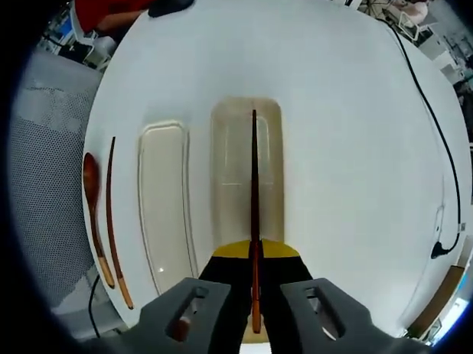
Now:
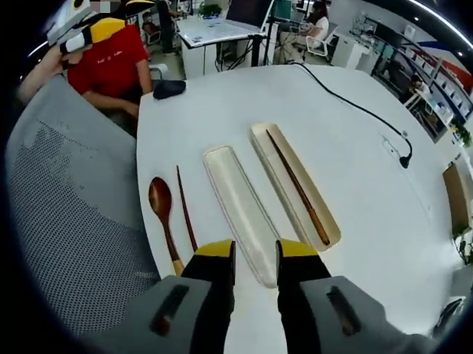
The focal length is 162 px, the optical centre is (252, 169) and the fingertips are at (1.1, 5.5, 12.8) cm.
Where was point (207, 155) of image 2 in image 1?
[147, 131]
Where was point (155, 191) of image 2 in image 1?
[85, 170]
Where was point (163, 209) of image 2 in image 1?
[91, 193]
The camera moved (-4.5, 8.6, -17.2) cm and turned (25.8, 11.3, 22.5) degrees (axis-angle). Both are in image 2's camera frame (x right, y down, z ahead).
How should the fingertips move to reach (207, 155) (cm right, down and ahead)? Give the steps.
Match in image 1: (147, 131)
Lens distortion: too large to triangulate
Depth by eye ≈ 27.9 cm
Right of the camera ≈ -8.0 cm
Down from the camera ≈ -2.4 cm
Offset = (right, down, depth) - fingertips = (-8.0, -2.4, 27.9) - (1.1, 5.5, 12.8) = (-9.1, -7.9, 15.1) cm
Would the fingertips close on that exact spot? no
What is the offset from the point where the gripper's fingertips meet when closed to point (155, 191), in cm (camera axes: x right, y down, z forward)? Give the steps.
Match in image 1: (85, 170)
Lens distortion: too large to triangulate
Depth by eye ≈ 22.0 cm
Right of the camera ≈ -15.1 cm
Down from the camera ≈ 3.5 cm
Offset = (right, down, depth) - fingertips = (-15.1, 3.5, 22.0) - (1.1, 5.5, 12.8) = (-16.2, -2.0, 9.2) cm
Would the fingertips close on that exact spot? no
